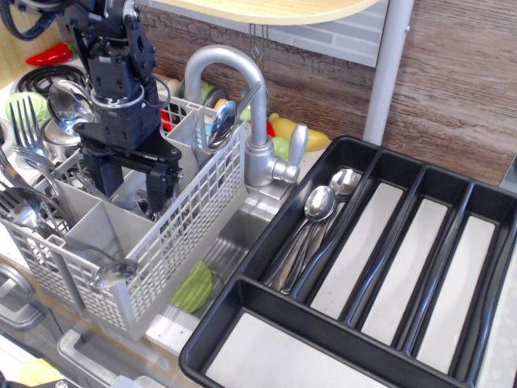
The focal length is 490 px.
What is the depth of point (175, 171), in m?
0.41
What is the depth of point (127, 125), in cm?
38.6
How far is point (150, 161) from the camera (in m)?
0.42
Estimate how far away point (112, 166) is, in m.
0.46
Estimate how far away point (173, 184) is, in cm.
44.4
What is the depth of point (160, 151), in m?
0.41
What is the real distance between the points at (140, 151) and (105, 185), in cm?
7.1
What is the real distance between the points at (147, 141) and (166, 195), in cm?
6.0
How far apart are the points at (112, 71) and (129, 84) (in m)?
0.01
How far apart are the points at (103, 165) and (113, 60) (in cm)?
11.7
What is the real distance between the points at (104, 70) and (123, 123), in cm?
4.5
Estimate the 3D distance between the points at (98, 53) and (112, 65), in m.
0.02
